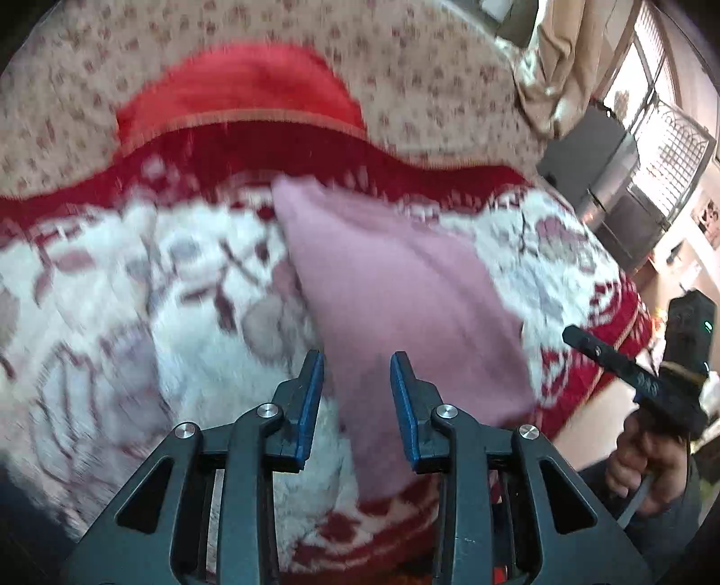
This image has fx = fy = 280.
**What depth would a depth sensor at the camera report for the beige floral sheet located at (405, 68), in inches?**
18.2 inches.

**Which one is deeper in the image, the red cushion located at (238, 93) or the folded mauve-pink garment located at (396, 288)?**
The red cushion.

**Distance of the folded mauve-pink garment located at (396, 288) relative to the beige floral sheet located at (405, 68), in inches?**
22.4 inches.

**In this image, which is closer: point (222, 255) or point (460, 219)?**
Point (222, 255).

